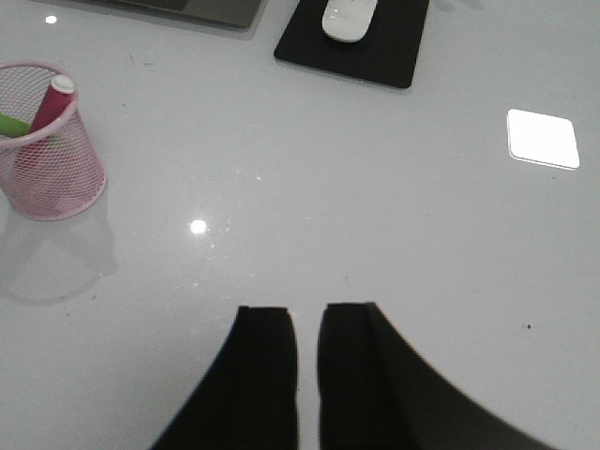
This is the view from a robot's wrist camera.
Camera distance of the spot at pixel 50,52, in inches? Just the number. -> 20.3
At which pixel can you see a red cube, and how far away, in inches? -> Red cube not visible
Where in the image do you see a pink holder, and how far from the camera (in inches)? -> 50,164, 13.8 inches
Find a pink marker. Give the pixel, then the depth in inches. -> 52,104, 13.0 inches
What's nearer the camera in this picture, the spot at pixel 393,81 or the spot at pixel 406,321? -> spot at pixel 406,321
